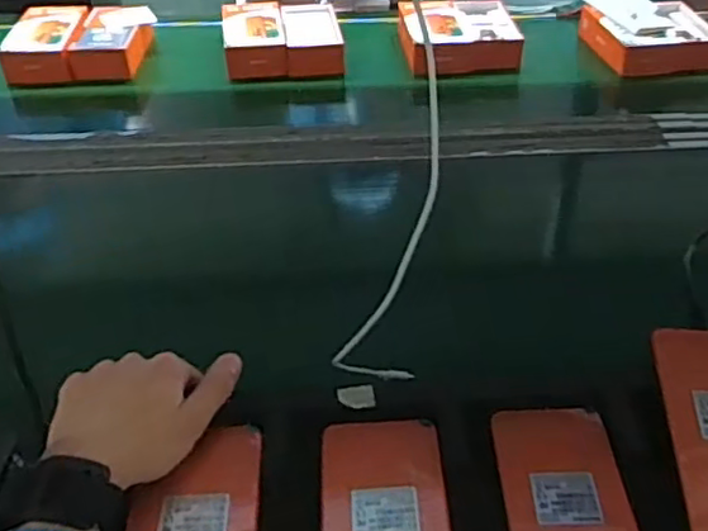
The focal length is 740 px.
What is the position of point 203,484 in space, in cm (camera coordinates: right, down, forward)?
(-9.3, 13.6, 47.4)

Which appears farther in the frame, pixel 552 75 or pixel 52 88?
pixel 552 75

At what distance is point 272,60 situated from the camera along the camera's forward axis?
4.017 feet

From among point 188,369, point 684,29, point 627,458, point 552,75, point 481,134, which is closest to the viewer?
point 627,458

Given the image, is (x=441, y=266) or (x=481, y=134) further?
(x=441, y=266)

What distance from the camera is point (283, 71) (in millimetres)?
1229

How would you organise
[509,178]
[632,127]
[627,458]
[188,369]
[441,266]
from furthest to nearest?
[441,266] > [509,178] > [632,127] > [188,369] > [627,458]

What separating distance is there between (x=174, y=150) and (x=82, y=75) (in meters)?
0.283

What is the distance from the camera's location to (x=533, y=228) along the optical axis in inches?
67.60

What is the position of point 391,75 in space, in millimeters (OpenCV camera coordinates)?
(76, -372, 1443)

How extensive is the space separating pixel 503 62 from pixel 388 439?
2.991 ft

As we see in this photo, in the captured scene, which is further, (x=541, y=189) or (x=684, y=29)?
(x=541, y=189)

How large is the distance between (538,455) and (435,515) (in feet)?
0.258

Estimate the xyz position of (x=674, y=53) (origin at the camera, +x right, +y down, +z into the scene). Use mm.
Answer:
(552, -364, 1237)

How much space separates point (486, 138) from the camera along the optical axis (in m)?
1.124

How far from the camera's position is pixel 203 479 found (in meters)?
0.475

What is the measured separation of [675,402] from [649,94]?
98.1 cm

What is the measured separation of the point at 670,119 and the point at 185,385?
0.837 metres

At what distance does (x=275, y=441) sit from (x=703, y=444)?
0.270 metres

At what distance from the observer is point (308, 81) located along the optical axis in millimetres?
1241

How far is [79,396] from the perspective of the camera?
0.482 m

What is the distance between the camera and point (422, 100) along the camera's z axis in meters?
1.350

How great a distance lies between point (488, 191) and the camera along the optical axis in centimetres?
175.5
